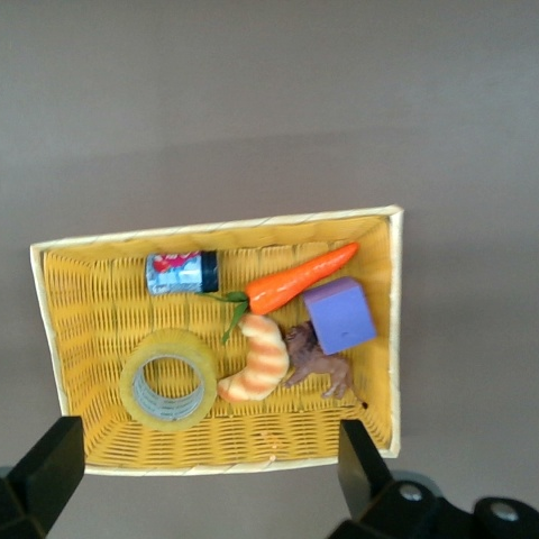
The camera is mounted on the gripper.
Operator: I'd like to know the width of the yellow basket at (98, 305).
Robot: about 381 mm
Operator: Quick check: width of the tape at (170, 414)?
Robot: about 108 mm
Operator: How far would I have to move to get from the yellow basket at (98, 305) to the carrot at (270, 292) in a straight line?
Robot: about 209 mm
